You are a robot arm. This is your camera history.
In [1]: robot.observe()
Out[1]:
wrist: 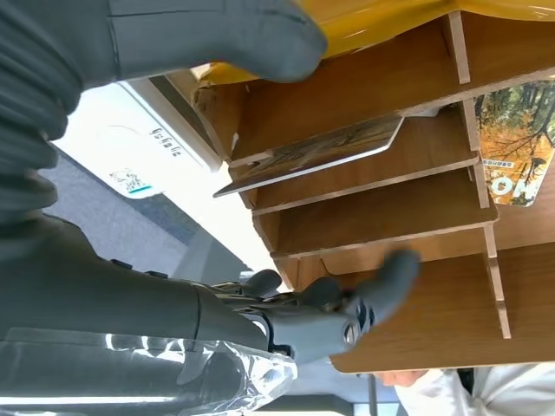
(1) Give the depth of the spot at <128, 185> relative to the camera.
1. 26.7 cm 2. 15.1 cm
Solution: 1
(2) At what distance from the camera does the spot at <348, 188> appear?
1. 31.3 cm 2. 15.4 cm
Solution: 2
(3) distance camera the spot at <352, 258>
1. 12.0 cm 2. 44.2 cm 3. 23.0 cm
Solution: 3
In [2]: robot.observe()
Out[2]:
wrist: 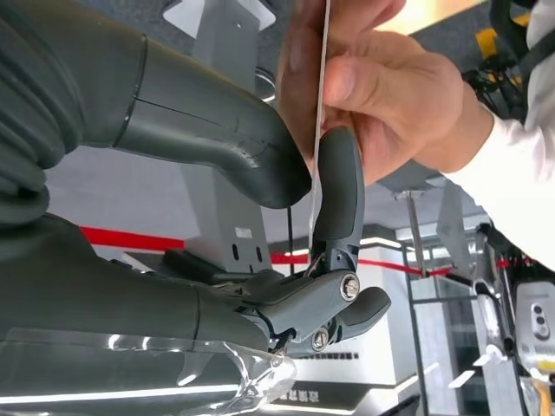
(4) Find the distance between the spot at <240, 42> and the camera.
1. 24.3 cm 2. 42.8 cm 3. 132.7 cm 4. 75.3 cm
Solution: 3
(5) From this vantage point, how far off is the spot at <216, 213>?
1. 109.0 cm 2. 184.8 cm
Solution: 1
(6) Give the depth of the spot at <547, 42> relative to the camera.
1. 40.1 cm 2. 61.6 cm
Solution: 2
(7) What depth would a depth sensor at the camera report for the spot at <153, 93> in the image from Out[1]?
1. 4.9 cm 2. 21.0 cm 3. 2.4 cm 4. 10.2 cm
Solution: 2
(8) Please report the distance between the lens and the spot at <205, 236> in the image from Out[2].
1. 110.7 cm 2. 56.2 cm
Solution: 1
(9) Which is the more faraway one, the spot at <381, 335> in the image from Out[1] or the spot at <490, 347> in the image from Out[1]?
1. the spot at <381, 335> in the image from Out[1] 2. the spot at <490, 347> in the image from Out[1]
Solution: 1
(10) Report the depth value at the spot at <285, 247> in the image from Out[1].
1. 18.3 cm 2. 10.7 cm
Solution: 1
